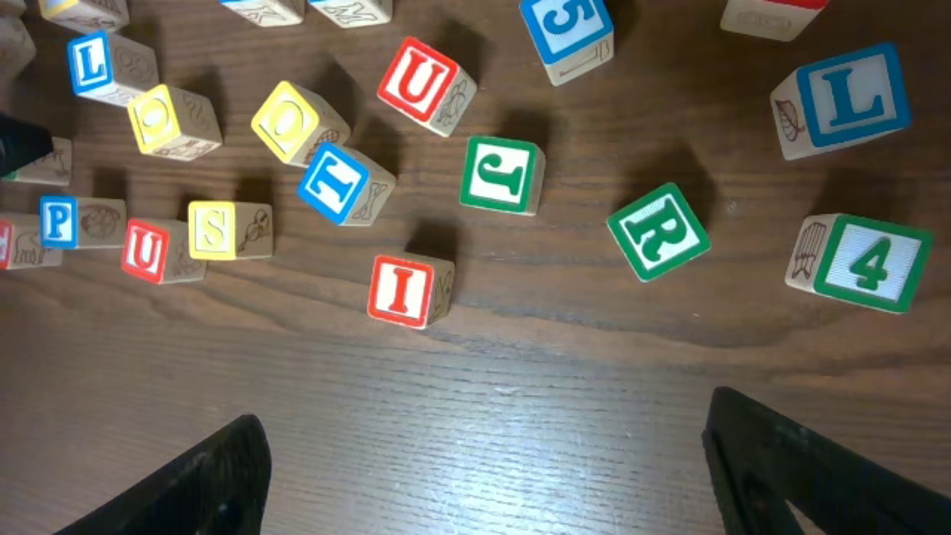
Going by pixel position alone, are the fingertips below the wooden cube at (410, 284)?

yes

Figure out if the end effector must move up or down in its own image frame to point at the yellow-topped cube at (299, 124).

up

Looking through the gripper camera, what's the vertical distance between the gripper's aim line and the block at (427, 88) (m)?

up: 0.054

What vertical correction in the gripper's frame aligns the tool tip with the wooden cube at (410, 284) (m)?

down: 0.028

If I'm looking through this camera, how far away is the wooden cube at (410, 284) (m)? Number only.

0.219

